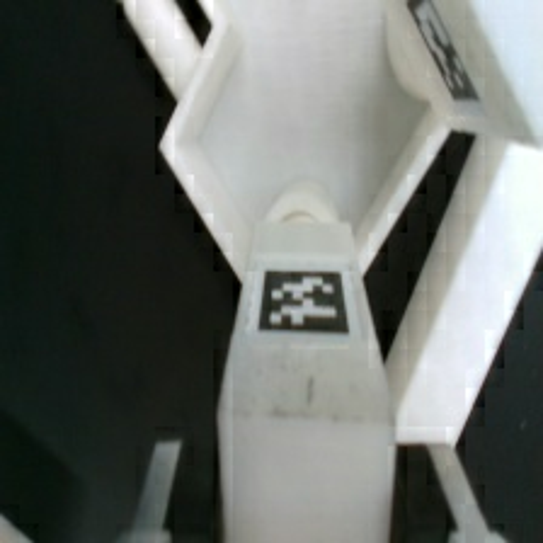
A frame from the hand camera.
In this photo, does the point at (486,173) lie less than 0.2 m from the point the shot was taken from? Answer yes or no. yes
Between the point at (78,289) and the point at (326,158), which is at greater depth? the point at (78,289)
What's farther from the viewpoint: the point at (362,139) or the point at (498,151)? the point at (362,139)
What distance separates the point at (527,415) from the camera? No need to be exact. 0.16 m
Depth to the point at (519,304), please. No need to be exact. 0.16 m
